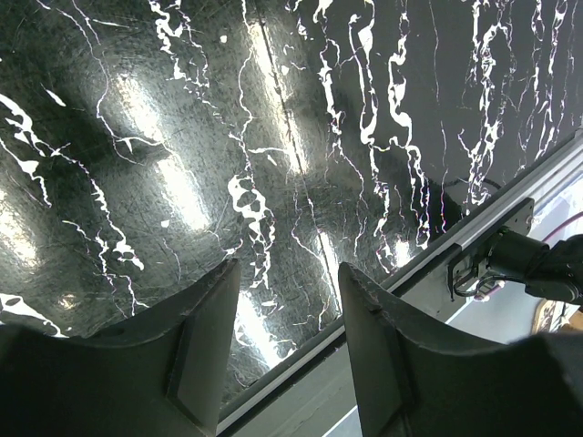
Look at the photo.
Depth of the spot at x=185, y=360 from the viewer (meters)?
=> 0.074 m
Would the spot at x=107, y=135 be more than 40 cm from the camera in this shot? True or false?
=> false
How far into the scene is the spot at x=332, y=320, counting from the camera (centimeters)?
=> 38.1 cm
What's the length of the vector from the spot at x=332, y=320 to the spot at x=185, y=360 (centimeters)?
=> 32.4 cm
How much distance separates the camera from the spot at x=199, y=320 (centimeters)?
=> 8.5 cm
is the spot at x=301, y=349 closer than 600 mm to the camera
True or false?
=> true
